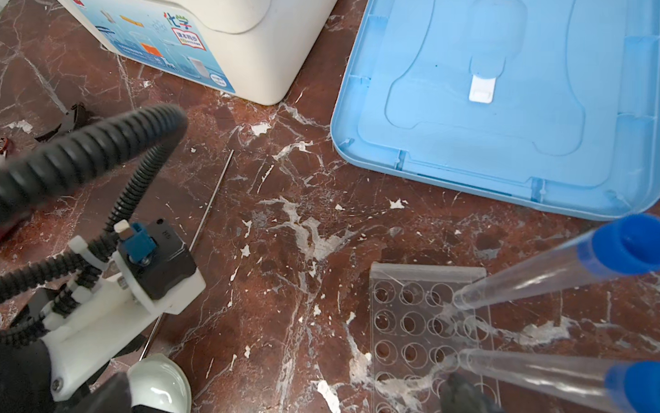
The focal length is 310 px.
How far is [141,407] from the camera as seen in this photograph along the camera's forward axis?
0.161 metres

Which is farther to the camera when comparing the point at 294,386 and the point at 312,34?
the point at 312,34

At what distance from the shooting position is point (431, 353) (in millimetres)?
243

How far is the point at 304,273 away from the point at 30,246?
0.316 m

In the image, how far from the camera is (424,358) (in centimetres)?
24.2

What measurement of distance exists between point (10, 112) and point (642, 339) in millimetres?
697

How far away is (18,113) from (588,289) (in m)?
0.648

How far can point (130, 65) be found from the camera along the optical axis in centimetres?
37.1

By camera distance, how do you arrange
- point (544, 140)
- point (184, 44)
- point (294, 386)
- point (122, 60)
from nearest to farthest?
point (294, 386)
point (184, 44)
point (544, 140)
point (122, 60)

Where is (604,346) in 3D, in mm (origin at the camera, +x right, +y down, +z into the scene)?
(184, 90, 243)

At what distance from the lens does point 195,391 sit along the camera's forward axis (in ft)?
0.800

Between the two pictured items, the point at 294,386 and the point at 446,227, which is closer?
the point at 294,386

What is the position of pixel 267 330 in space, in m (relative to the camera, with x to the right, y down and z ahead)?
(-0.055, 0.099, 0.257)

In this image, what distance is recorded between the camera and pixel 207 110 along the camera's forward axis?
0.336 m

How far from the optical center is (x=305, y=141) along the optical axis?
313 mm

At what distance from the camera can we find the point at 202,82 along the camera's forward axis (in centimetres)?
32.8

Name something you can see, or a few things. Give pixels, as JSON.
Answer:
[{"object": "clear holed tube rack", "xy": [419, 362]}]

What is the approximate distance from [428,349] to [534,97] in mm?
222
